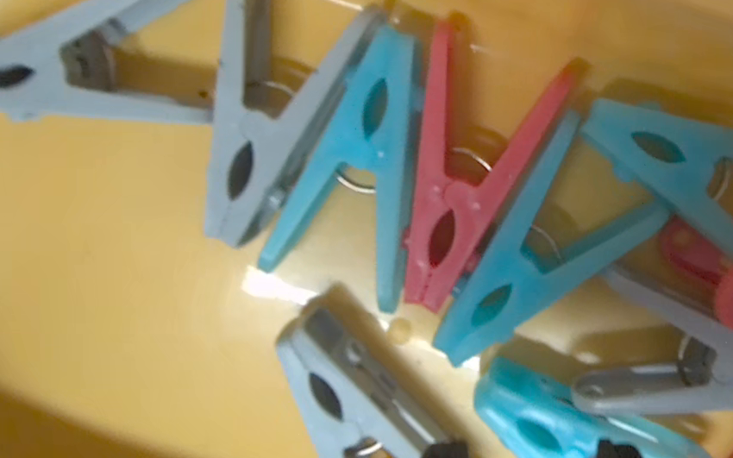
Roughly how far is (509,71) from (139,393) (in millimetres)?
116

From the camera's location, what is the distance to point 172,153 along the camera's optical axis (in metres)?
0.149

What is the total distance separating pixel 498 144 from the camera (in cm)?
12.8

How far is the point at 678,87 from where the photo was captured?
11.2cm

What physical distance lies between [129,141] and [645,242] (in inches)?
4.72

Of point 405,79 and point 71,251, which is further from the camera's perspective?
point 71,251

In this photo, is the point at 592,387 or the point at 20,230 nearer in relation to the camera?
the point at 592,387

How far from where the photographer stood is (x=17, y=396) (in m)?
0.176

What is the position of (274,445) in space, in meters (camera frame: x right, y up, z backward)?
(-0.019, -0.048, -0.162)

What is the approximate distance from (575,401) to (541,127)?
2.34 inches

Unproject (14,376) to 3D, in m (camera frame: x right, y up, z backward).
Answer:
(-0.080, -0.031, -0.175)

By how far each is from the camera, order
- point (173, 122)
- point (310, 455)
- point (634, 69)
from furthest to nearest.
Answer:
1. point (310, 455)
2. point (173, 122)
3. point (634, 69)

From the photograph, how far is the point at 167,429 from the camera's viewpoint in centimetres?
16.8

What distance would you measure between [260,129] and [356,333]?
0.050m

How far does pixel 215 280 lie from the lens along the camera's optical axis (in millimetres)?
155

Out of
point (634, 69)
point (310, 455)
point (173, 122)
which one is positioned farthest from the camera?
point (310, 455)

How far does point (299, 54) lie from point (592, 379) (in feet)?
0.318

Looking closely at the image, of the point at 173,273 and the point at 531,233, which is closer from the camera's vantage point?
the point at 531,233

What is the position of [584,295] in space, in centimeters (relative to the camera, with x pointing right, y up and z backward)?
(5.1, -1.5, -13.1)

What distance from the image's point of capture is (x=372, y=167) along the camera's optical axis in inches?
4.94

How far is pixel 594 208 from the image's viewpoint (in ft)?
0.412

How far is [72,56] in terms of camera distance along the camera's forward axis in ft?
0.458
